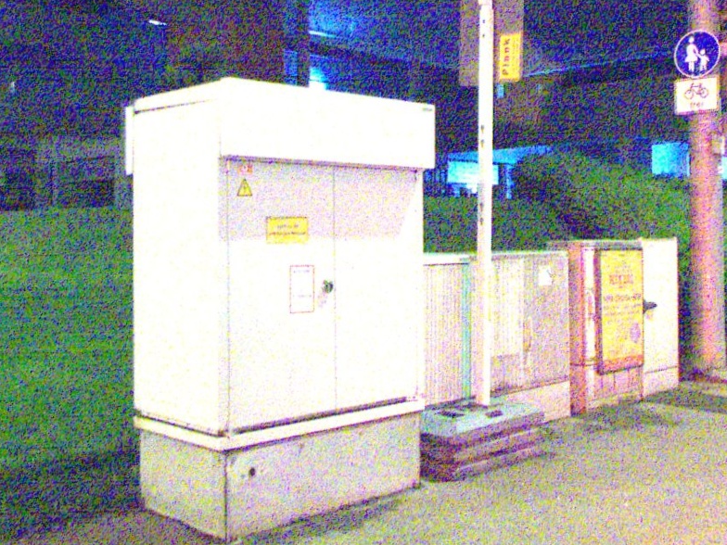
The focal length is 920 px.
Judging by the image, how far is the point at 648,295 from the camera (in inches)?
283

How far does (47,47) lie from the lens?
5060cm

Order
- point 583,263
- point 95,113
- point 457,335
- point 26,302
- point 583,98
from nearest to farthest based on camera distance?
point 457,335, point 583,263, point 26,302, point 583,98, point 95,113

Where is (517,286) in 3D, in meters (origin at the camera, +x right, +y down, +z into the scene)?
(0.99, 0.09, 6.00)

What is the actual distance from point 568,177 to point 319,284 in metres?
11.9

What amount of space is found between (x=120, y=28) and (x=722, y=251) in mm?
48327

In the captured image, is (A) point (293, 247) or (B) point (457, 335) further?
(B) point (457, 335)

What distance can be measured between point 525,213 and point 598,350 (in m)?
8.01

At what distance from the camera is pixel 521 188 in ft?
61.8

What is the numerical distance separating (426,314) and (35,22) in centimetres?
4976

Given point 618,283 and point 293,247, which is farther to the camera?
point 618,283

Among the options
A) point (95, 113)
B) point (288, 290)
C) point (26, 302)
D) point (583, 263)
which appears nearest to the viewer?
point (288, 290)

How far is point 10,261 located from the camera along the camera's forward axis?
930cm

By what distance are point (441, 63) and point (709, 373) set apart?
51.7 metres

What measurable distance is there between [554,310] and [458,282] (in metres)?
1.08

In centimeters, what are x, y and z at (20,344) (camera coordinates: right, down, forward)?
(-238, 48, 633)

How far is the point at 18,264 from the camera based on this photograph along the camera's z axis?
30.3ft

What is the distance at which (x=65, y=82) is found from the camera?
50305 millimetres

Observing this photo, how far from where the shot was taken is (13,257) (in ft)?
32.0

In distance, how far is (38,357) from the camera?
20.2ft

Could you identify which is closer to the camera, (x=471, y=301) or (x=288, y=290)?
(x=288, y=290)

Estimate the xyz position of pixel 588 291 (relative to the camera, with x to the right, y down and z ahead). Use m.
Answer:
(1.59, 0.13, 6.64)

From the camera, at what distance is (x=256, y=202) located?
397 centimetres
